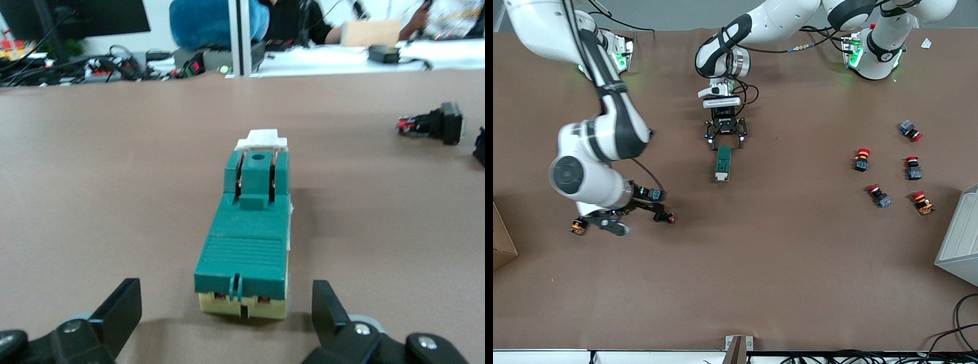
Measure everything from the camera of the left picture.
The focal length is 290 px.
<question>Could a parallel gripper set to 6.1 cm close around the switch @ (245, 236)? Yes or no?</question>
<answer>yes</answer>
